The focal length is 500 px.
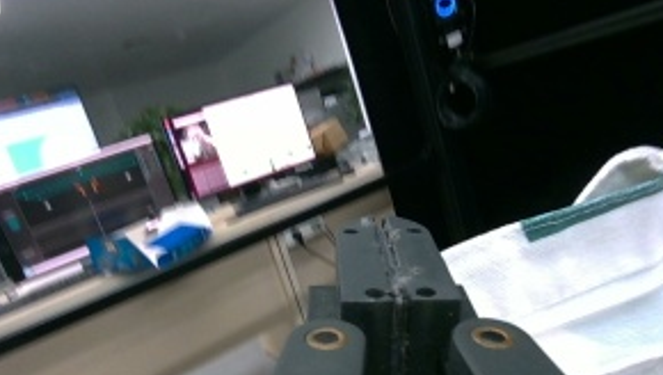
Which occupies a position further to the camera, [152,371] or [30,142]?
[30,142]

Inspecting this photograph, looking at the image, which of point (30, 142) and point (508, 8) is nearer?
point (508, 8)

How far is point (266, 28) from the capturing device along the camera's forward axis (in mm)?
4369

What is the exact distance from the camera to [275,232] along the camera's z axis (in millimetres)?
1802

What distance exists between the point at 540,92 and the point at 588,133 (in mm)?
177

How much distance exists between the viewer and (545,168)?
4.920ft

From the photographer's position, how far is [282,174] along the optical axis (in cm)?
234.3

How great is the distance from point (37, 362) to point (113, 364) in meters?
0.214

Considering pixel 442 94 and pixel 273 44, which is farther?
pixel 273 44

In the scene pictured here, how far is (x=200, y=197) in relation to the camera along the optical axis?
2128 millimetres

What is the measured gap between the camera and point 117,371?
5.163 ft

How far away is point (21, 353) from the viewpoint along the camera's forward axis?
1.425 m

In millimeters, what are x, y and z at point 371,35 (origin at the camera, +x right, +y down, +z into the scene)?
(131, -489, 1643)

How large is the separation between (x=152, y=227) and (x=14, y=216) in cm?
56.1

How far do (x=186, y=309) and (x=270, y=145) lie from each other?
0.897m

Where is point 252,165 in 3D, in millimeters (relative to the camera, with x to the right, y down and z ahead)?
(-353, -94, 2253)

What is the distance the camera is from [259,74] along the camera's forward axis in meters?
4.334
